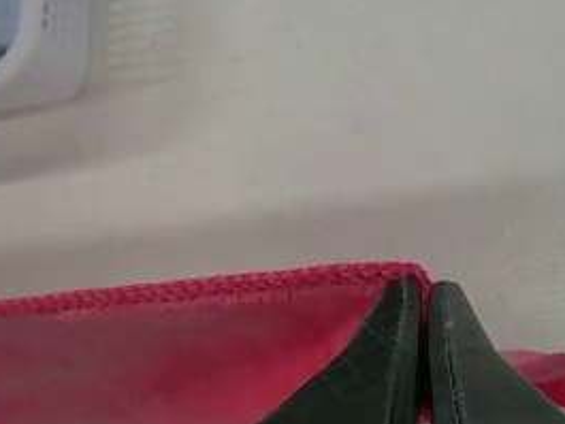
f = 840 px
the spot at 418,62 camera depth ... 20.1 inches.
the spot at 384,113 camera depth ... 20.1 inches.
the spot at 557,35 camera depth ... 18.9 inches.
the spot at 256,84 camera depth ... 21.7 inches.
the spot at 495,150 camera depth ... 18.9 inches.
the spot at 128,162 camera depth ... 22.6 inches.
